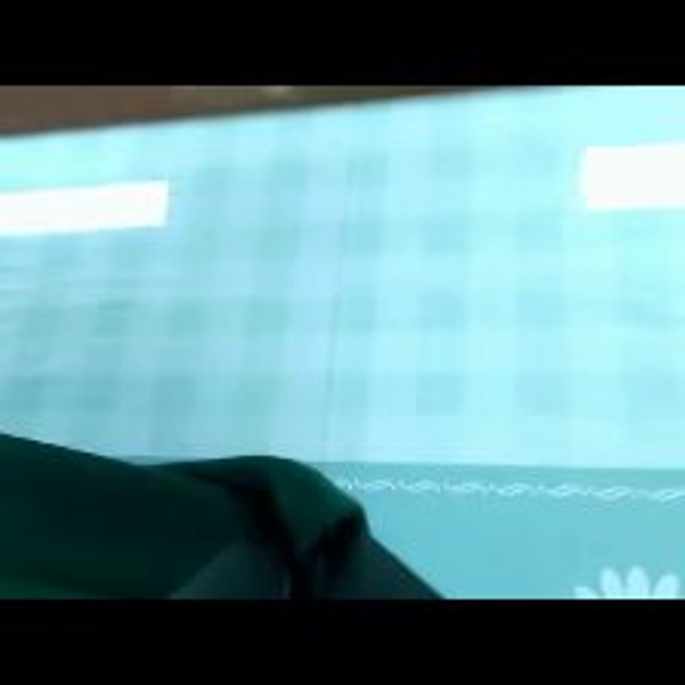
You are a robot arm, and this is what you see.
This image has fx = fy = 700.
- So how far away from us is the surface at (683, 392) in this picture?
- 0.517 metres
